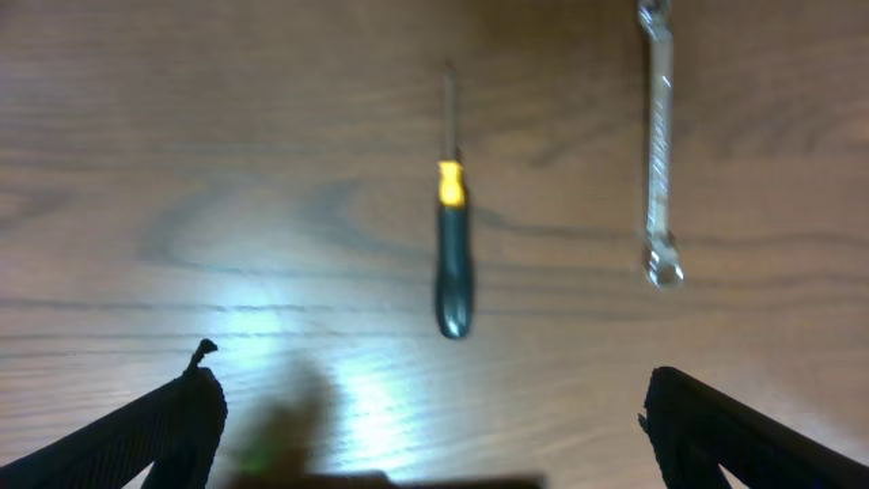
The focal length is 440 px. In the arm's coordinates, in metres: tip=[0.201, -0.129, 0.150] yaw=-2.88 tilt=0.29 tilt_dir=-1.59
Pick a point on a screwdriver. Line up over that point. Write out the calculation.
Screwdriver: pixel (454, 287)
Spot straight below the gripper: (408, 260)
Gap right in the picture ≈ 0.025 m
Gap up in the picture ≈ -0.013 m
Picture right, in the arm's axes = (cos(yaw), sin(yaw)) = (cos(-2.88), sin(-2.88)) = (-0.966, -0.259)
Picture up, in the arm's axes = (-sin(yaw), cos(yaw)) = (0.259, -0.966)
Move = gap right × picture right + gap up × picture up = 0.025 × (-0.966, -0.259) + (-0.013) × (0.259, -0.966) = (-0.028, 0.006) m
New position = tip + move = (0.201, -0.129) + (-0.028, 0.006) = (0.173, -0.123) m
Length of the move = √((-0.028)² + 0.006²) = 0.029 m
Lined up before the move (within 0.02 m)? 0.029 ≥ 0.02, so no
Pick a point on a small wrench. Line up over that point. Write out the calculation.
Small wrench: pixel (666, 273)
Spot straight below the gripper: (408, 260)
Gap right in the picture ≈ 0.149 m
Gap up in the picture ≈ -0.007 m
Picture right, in the arm's axes = (cos(yaw), sin(yaw)) = (cos(-2.88), sin(-2.88)) = (-0.966, -0.259)
Picture up, in the arm's axes = (-sin(yaw), cos(yaw)) = (0.259, -0.966)
Move = gap right × picture right + gap up × picture up = 0.149 × (-0.966, -0.259) + (-0.007) × (0.259, -0.966) = (-0.146, -0.032) m
New position = tip + move = (0.201, -0.129) + (-0.146, -0.032) = (0.055, -0.161) m
Length of the move = √((-0.146)² + (-0.032)²) = 0.149 m
Lined up before the move (within 0.02 m)? 0.149 ≥ 0.02, so no
